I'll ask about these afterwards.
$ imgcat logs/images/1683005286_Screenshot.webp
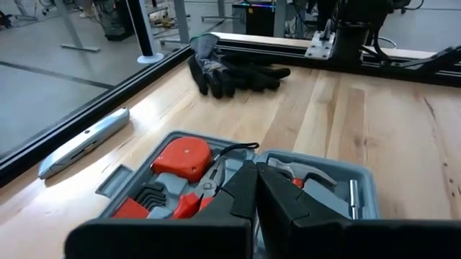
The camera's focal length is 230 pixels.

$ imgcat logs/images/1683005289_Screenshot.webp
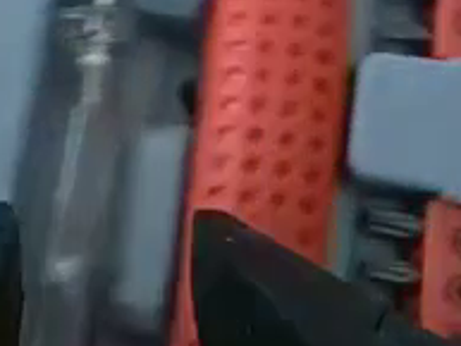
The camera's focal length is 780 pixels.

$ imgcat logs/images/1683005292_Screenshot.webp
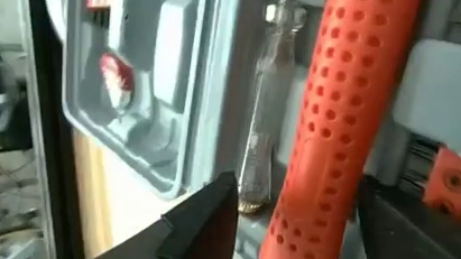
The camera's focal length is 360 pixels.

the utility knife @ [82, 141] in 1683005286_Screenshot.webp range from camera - 32.6 centimetres
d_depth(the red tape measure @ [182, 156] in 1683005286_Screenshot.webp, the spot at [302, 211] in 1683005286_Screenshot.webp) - 21.9 centimetres
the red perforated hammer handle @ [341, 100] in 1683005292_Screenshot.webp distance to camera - 8.4 centimetres
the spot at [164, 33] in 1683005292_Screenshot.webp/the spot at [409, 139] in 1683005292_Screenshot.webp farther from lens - the spot at [164, 33] in 1683005292_Screenshot.webp
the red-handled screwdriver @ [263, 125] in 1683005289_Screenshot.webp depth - 12.9 centimetres
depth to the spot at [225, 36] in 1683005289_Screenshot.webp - 13.2 centimetres
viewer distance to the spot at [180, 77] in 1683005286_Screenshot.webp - 51.8 centimetres
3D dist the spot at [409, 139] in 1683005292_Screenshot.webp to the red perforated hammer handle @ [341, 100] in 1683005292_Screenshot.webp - 1.9 centimetres
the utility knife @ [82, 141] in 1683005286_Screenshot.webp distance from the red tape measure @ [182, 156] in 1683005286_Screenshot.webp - 15.9 centimetres
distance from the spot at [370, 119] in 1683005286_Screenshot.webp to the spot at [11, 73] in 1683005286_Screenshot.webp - 373.9 centimetres
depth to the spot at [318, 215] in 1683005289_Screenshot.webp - 12.9 centimetres
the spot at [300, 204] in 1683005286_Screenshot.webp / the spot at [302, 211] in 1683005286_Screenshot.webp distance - 0.4 centimetres
